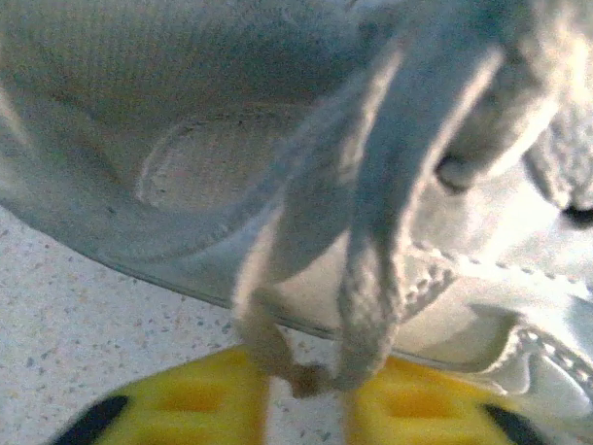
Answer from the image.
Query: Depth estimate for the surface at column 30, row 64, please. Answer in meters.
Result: About 0.083m from the camera.
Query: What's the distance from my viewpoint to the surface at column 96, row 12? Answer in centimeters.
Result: It's roughly 8.4cm from the lens.
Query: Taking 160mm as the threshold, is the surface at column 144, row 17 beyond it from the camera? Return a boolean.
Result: False
